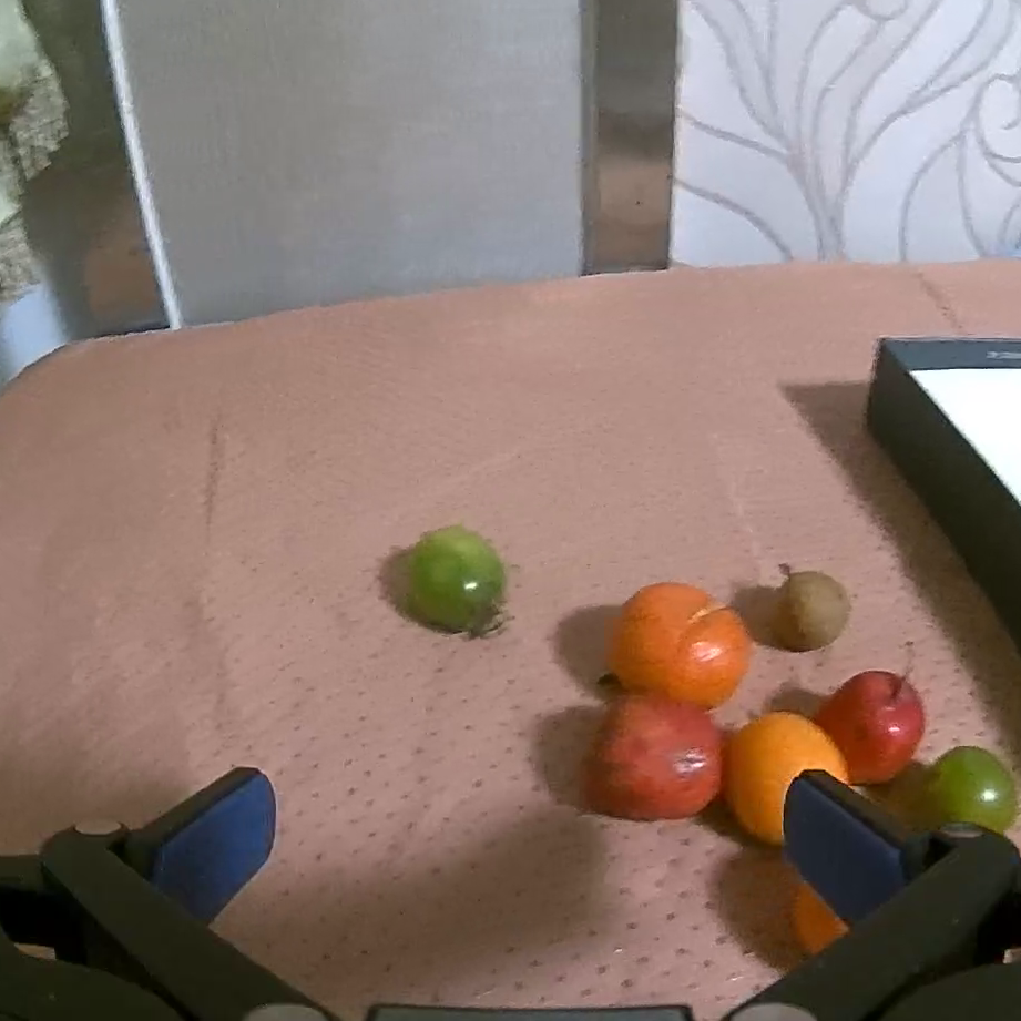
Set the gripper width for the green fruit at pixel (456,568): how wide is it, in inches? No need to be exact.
about 1in
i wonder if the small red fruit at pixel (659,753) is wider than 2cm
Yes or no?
yes
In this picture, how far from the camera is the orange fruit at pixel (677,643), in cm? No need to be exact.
about 22cm
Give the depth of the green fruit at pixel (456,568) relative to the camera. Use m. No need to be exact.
about 0.25m
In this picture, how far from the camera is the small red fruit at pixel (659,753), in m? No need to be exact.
about 0.20m
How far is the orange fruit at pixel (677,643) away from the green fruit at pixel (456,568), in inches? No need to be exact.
about 3in
